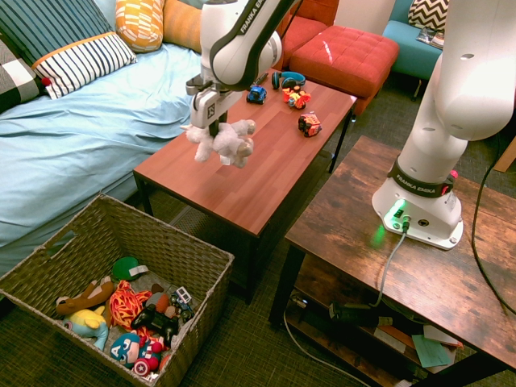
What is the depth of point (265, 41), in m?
0.549
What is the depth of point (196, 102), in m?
0.698
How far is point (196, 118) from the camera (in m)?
0.728
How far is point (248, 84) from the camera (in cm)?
60.4
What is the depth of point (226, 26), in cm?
63.9
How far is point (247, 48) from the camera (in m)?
0.560
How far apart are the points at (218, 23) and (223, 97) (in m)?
0.178
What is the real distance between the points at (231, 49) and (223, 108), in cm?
23.2
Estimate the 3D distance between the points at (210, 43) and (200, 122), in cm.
16.8
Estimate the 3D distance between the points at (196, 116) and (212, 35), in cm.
17.4
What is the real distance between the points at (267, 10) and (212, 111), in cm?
28.0
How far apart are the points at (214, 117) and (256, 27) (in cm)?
27.0
